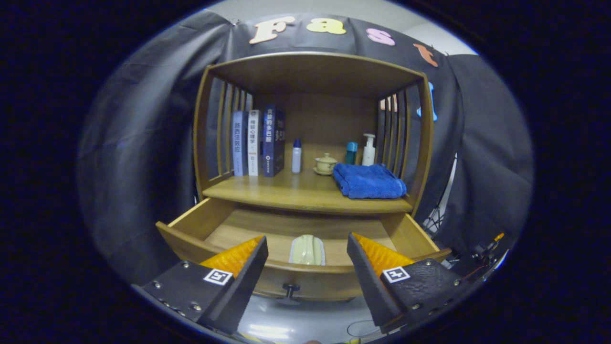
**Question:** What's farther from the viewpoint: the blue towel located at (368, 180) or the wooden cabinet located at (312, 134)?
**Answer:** wooden cabinet

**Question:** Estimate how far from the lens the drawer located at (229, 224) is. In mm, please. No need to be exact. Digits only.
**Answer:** 386

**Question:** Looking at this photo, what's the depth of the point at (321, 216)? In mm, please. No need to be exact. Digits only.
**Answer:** 475

